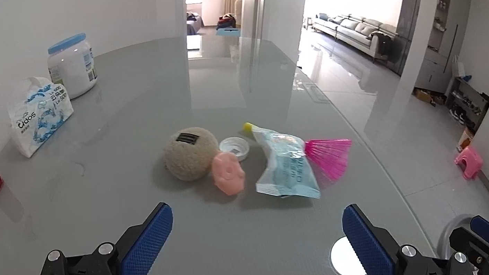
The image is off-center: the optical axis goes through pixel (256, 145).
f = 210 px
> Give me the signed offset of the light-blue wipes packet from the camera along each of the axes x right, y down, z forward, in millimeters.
[30, 26, 233]
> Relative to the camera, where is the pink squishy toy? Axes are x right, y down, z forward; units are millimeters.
[-32, 31, 226]
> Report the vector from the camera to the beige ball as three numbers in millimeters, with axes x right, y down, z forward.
[-80, 9, 230]
